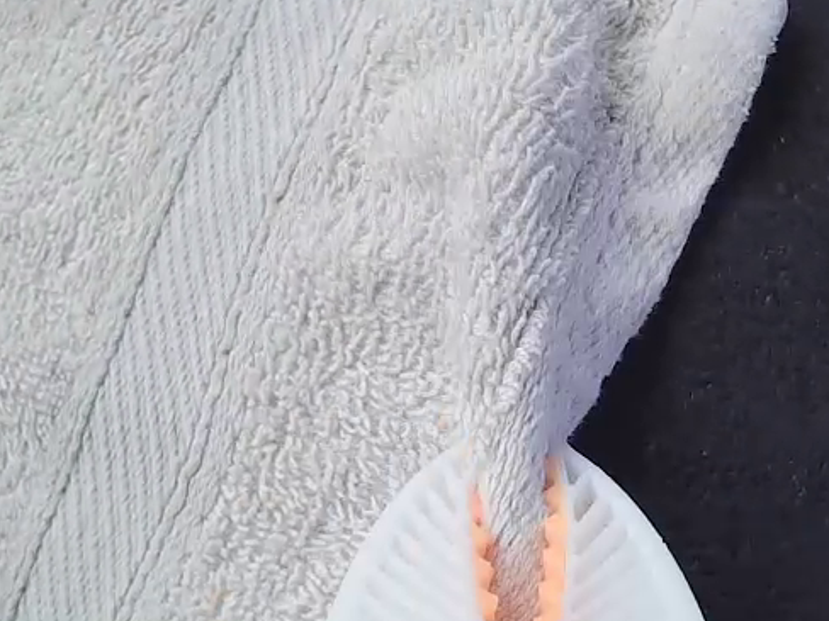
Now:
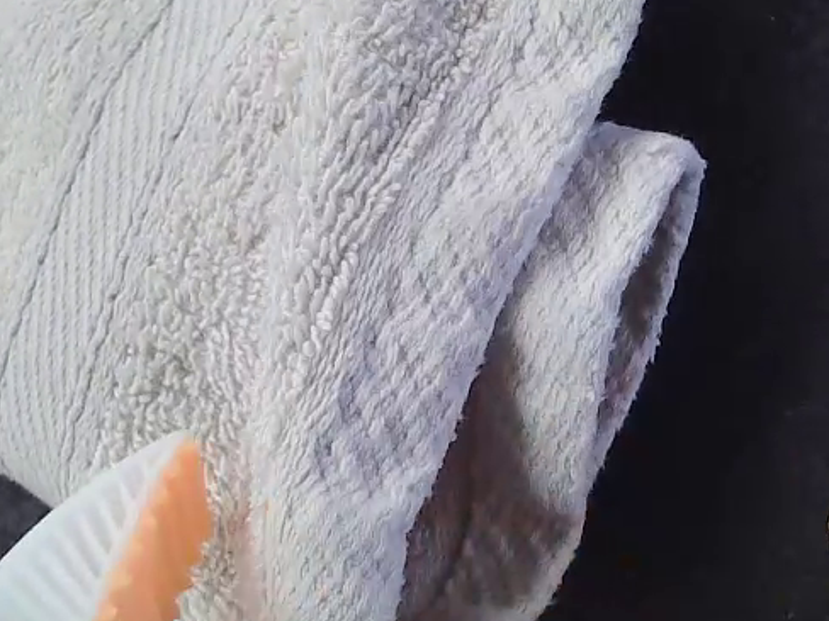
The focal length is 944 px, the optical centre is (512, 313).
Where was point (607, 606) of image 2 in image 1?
out of view
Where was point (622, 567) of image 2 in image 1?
out of view
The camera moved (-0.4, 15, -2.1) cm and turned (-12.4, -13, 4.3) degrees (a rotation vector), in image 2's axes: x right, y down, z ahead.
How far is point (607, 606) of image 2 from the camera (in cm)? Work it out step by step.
Match in image 1: out of view, so can't triangulate
Estimated depth ≈ 12.2 cm
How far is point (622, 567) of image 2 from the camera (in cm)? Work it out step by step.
Match in image 1: out of view, so can't triangulate
Estimated depth ≈ 12.2 cm
